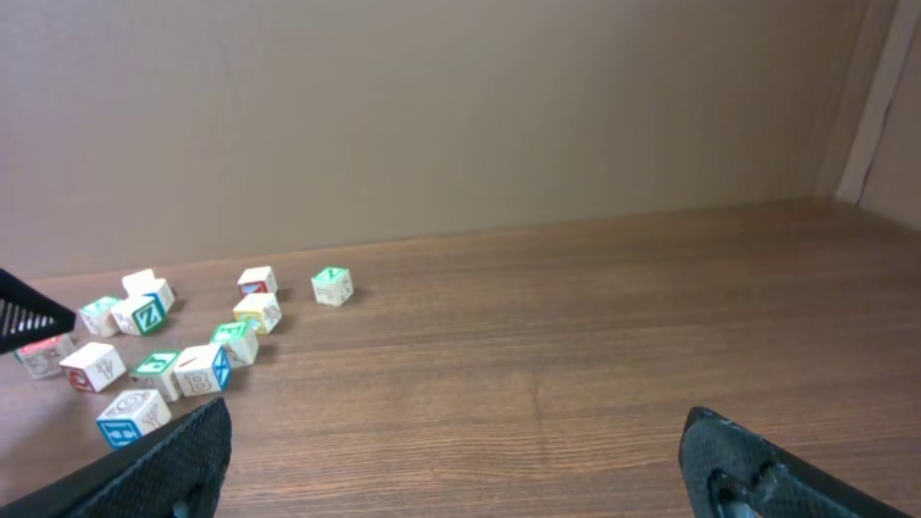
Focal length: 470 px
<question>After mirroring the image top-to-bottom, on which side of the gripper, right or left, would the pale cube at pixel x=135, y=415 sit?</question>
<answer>left</answer>
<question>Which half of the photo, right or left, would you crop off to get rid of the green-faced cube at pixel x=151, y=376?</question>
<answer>left</answer>
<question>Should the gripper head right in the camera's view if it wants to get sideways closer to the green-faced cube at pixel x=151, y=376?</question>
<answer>no</answer>
